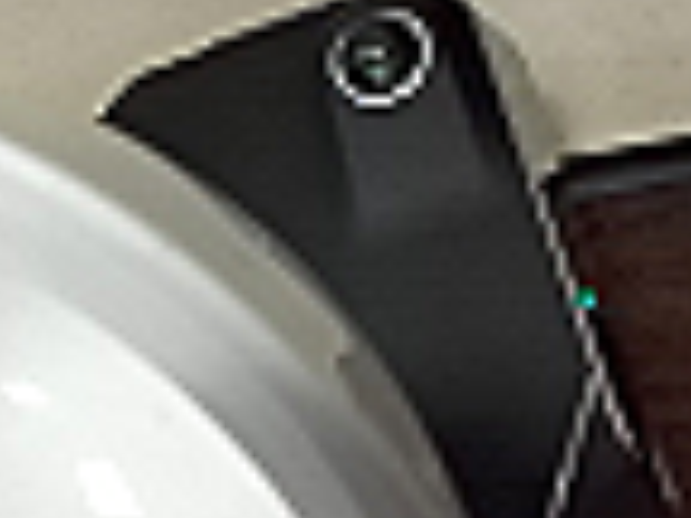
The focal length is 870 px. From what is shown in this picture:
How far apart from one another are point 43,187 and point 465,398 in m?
0.384

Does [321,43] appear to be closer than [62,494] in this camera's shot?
No

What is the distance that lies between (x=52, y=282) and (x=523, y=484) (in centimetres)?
37.8

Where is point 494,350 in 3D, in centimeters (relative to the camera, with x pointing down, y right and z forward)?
(5.0, 7.9, 48.0)

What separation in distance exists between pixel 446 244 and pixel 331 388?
1.246 feet

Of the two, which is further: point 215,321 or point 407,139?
point 407,139

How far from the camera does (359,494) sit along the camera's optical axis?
5.08 inches

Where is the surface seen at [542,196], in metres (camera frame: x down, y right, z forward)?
(-0.035, 0.109, 0.505)

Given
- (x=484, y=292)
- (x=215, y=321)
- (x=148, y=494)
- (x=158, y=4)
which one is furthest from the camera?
(x=158, y=4)

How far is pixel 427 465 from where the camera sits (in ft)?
0.504

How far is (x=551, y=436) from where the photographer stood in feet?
1.507

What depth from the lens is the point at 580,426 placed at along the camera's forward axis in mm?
459

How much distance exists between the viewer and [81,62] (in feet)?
3.014

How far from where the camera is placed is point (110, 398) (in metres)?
0.166

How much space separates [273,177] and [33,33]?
50.5 cm

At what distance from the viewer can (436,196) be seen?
515 mm

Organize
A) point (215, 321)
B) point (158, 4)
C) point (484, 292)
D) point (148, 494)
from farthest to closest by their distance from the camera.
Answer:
point (158, 4) → point (484, 292) → point (148, 494) → point (215, 321)

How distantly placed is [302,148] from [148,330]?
0.437 m

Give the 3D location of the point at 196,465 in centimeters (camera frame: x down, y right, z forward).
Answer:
(4.0, -2.9, 16.5)

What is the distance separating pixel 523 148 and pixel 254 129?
170 millimetres

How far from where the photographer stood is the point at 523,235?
19.55 inches

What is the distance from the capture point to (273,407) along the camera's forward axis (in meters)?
0.125
